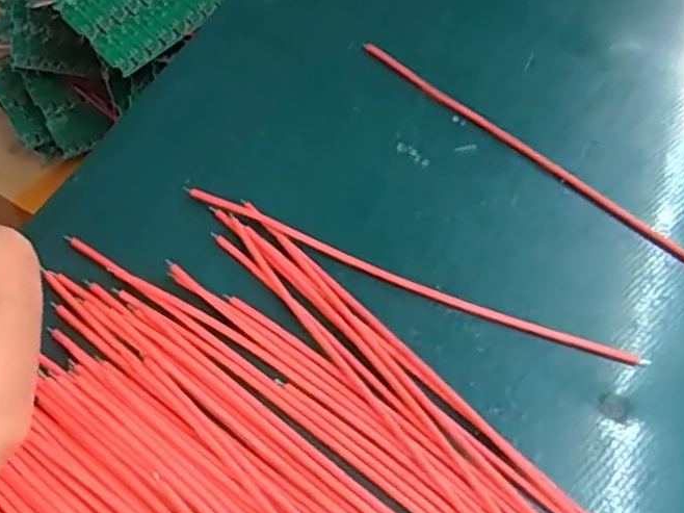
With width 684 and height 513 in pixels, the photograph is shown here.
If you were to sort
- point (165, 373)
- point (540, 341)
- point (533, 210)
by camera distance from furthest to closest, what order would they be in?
point (533, 210)
point (540, 341)
point (165, 373)

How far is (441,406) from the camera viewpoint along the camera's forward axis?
190 mm

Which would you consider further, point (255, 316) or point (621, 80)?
point (621, 80)

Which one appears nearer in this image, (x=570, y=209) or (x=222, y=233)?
(x=222, y=233)

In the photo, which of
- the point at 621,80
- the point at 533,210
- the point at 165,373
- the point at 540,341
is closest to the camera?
the point at 165,373

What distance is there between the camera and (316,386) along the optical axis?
7.48 inches

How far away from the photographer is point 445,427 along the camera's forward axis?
7.37 inches

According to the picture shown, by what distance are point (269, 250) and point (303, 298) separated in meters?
0.019

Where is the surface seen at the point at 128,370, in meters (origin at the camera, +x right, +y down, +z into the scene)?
(-0.059, 0.032, 0.185)

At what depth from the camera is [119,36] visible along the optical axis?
1.665 ft

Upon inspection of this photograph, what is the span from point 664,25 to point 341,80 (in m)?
0.139

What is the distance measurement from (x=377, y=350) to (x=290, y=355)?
25 mm

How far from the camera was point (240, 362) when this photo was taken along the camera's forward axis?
0.627ft

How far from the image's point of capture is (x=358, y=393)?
0.623 feet

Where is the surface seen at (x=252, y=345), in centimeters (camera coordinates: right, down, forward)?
(-2.6, 2.5, 19.5)

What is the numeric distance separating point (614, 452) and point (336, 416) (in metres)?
0.073

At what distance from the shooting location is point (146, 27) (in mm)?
516

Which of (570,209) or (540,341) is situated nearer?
(540,341)

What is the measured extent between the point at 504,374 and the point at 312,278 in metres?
0.061

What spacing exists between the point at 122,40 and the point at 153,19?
0.107 feet

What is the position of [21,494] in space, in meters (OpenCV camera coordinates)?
(-0.079, 0.058, 0.164)

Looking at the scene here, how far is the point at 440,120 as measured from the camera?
0.258 metres

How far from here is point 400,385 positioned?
192mm
